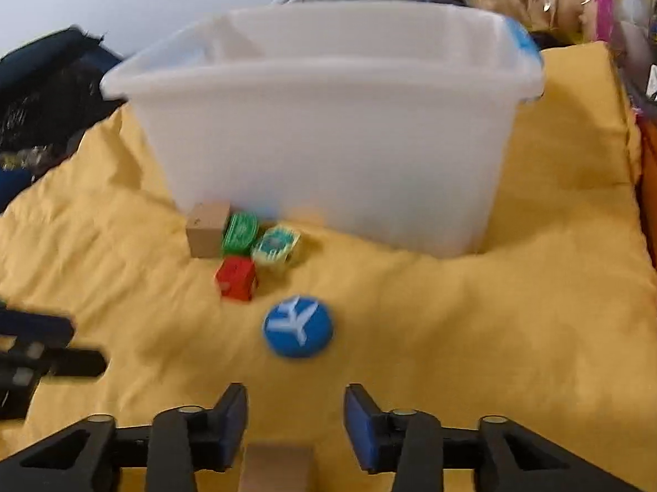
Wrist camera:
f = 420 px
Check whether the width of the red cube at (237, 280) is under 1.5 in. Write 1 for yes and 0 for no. 1
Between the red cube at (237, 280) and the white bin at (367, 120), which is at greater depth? red cube
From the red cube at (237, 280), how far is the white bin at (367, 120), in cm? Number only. 11.6
